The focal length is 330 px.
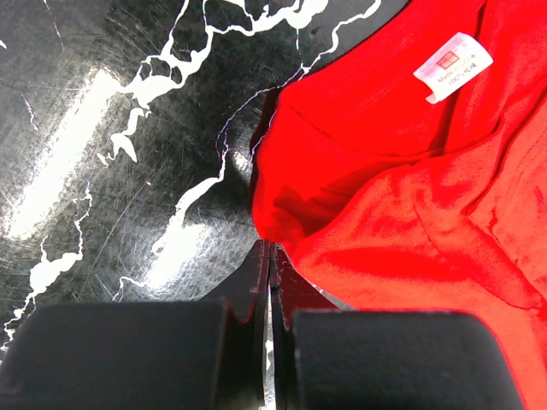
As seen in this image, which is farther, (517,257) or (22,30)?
(517,257)

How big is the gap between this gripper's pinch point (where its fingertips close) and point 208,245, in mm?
36

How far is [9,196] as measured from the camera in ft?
0.441

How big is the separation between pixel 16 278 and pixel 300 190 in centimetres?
13.6

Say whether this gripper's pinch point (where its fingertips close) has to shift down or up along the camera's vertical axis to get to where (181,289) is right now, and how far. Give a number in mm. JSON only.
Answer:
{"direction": "down", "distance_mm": 23}

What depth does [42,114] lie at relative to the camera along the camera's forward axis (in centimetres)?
12.6

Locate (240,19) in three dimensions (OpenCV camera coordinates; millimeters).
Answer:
(-14, -75, 131)

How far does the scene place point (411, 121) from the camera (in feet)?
0.528

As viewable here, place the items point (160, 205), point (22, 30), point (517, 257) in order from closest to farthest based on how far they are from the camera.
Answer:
point (22, 30) → point (160, 205) → point (517, 257)

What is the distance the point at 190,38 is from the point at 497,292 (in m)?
0.228

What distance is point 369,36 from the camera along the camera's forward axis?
14.6 centimetres

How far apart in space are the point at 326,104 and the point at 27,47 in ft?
0.383

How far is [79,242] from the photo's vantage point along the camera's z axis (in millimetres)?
149

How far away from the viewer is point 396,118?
0.522 feet

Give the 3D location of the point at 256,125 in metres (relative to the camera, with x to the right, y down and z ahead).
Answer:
(-0.008, -0.037, 0.150)

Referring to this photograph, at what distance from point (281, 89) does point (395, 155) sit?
6.6 cm

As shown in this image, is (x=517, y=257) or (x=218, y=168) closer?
(x=218, y=168)

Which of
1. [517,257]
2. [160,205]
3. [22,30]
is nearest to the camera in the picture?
[22,30]

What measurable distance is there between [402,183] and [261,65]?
88 mm

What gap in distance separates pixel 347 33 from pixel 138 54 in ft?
0.286

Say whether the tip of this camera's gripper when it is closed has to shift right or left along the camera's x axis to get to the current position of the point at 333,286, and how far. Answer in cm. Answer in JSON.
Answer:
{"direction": "right", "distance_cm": 3.4}

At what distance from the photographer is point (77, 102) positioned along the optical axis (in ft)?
0.419

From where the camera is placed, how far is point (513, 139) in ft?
0.567

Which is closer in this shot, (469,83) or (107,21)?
(107,21)

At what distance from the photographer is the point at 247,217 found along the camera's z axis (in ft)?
0.547

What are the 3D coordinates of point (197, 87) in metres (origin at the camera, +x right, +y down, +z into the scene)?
(-0.032, -0.050, 0.137)

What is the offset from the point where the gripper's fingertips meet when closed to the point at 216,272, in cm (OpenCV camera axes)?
(-2.9, 1.5, 2.6)
